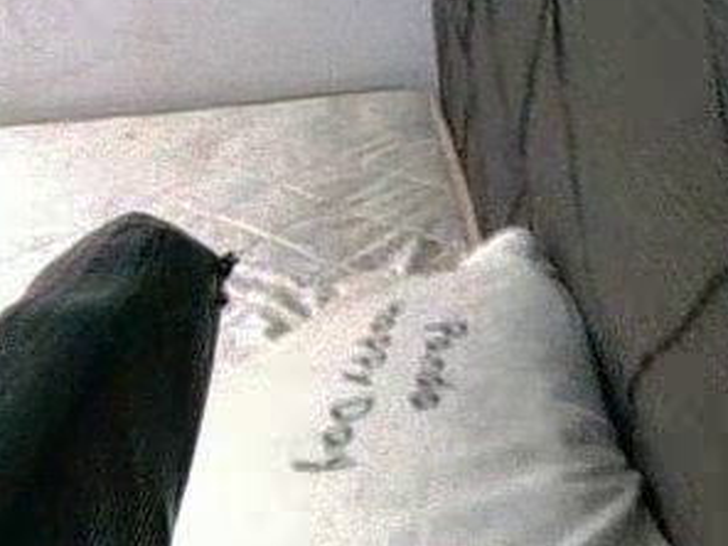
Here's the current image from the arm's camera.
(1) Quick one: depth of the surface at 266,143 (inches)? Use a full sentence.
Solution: The estimated depth of the surface at 266,143 from the camera is 48in.
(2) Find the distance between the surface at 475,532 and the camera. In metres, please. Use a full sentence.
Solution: The camera is separated from the surface at 475,532 by 0.40m.
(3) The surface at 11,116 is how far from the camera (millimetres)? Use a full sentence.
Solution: The surface at 11,116 is at a depth of 1397mm.
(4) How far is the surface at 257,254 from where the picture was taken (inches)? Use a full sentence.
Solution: In this image, the depth of the surface at 257,254 is roughly 39in.
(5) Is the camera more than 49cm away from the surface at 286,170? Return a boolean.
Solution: true
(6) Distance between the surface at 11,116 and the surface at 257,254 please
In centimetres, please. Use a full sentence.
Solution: The actual distance between the surface at 11,116 and the surface at 257,254 is close to 58cm.
